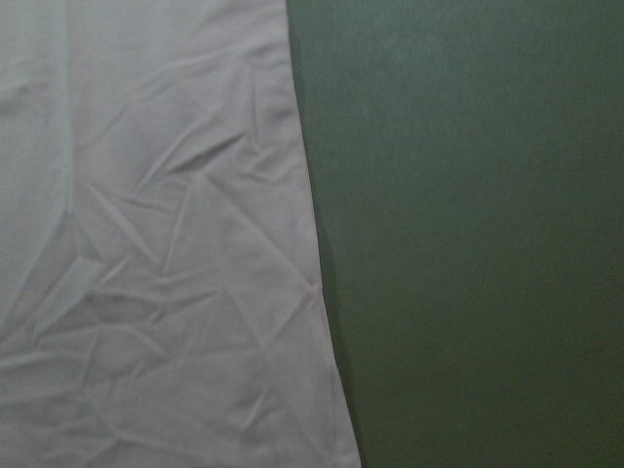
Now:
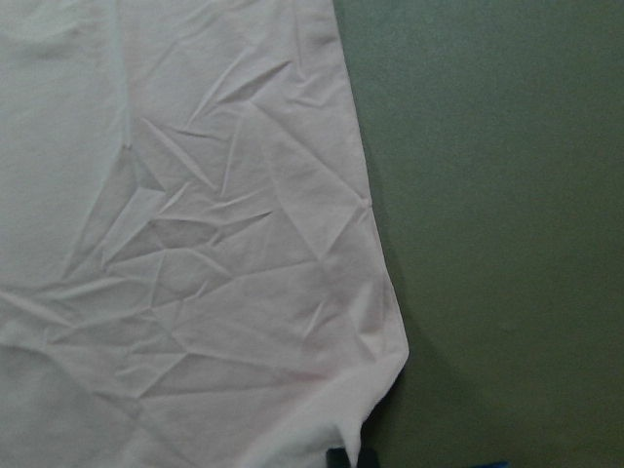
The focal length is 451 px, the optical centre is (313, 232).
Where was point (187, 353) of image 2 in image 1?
[117, 439]
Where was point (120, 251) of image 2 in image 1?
[54, 324]
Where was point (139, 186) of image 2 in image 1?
[79, 256]
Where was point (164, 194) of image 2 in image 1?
[104, 266]
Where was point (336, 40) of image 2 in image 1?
[294, 114]
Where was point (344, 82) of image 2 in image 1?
[300, 158]
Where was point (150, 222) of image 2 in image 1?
[87, 295]
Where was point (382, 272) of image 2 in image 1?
[330, 364]
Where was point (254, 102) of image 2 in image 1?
[205, 174]
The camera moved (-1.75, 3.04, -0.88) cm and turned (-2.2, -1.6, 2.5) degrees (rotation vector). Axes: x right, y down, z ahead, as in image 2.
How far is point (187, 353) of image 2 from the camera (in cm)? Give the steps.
In image 1: (117, 439)
Lens distortion: small
Without the rotation = (117, 439) rotated by (2.2, 1.6, -2.5) degrees = (143, 424)
Parallax in y = 424 - 353 = 71 px
Pixels from centre = 424 - 232 = 192 px
Depth = (focal length * move down - pixels from centre * move ahead) / parallax = (451 * 3.04 - 192 * (-0.88)) / 71 = (1371.04 - (-168.96)) / 71 = 1540 / 71 = 21.7 cm
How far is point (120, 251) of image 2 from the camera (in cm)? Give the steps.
In image 1: (54, 324)
Lens distortion: small
Without the rotation = (54, 324) rotated by (2.2, 1.6, -2.5) degrees = (76, 315)
Parallax in y = 315 - 251 = 64 px
Pixels from centre = 315 - 232 = 83 px
Depth = (focal length * move down - pixels from centre * move ahead) / parallax = (451 * 3.04 - 83 * (-0.88)) / 64 = (1371.04 - (-73.04)) / 64 = 1444.08 / 64 = 22.6 cm
